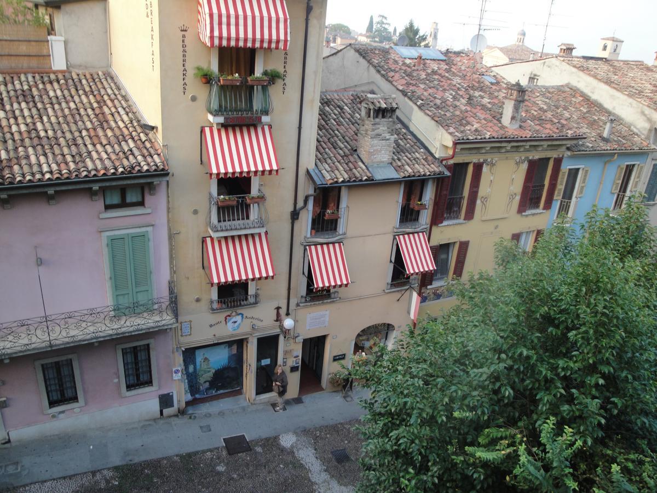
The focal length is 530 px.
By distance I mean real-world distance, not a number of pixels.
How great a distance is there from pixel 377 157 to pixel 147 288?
845cm

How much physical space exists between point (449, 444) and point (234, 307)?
9508 millimetres

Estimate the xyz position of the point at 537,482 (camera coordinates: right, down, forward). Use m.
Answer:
(2.99, 3.38, 7.59)

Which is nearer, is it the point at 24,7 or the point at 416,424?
the point at 416,424

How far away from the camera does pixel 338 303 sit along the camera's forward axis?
1925 cm

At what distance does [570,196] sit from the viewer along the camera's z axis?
23.8 metres

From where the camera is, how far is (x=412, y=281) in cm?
2048

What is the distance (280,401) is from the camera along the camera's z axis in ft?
63.2

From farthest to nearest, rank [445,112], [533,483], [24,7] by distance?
[445,112]
[24,7]
[533,483]

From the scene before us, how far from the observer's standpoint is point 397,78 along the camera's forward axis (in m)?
21.1

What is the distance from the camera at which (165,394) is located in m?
17.5

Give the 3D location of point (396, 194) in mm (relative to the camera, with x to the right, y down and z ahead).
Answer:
(2404, -1825, 18734)

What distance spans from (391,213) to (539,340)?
998 centimetres

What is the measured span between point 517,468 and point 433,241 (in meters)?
13.0

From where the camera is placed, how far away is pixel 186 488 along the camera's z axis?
15.4 metres

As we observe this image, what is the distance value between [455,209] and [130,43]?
41.0 ft

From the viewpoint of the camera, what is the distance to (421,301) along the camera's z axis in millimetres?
21125

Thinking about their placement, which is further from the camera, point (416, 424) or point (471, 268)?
point (471, 268)

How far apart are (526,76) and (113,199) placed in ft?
81.8

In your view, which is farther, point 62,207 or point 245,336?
point 245,336

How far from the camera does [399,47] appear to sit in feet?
79.1

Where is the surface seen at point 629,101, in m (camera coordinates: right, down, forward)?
(14.34, -6.90, 25.33)

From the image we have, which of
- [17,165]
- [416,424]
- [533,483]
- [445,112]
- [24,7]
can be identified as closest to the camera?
[533,483]
